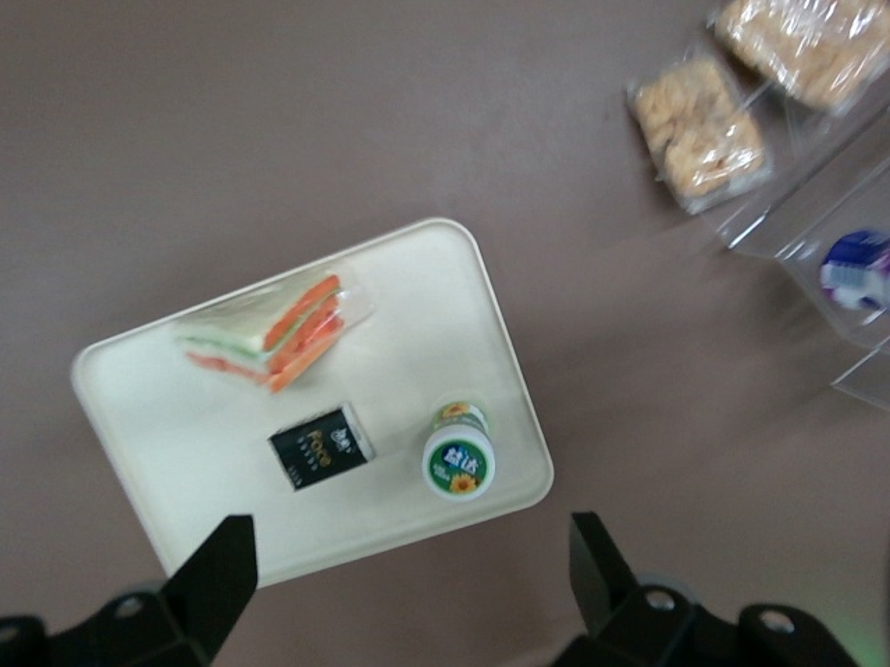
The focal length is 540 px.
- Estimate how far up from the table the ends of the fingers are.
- 12.4 inches
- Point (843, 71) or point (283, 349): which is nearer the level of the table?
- Point (843, 71)
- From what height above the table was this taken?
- 18.0 inches
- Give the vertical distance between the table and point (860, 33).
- 1.9 inches
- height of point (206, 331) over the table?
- 2.7 inches
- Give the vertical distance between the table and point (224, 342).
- 3.4 inches
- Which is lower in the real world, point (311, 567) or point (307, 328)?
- Point (311, 567)
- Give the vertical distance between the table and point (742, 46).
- 1.0 inches
